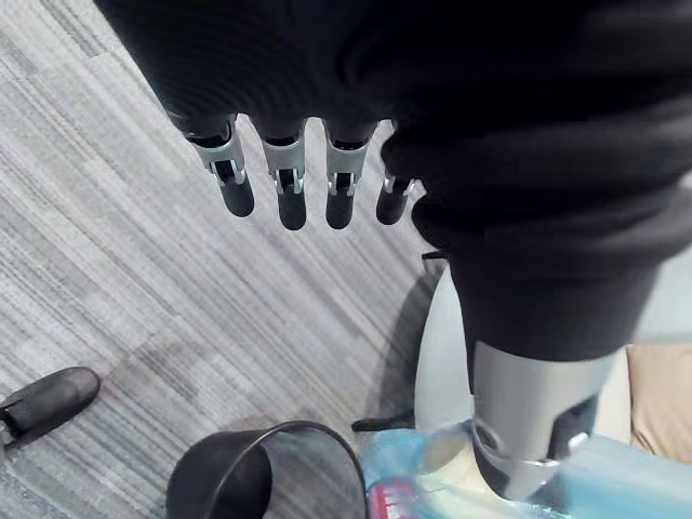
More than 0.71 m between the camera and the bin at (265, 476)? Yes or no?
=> no
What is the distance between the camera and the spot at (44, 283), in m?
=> 0.466
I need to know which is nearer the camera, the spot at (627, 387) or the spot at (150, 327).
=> spot at (150, 327)
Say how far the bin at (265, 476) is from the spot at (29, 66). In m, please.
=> 0.777
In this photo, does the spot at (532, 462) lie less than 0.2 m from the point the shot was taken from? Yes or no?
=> yes
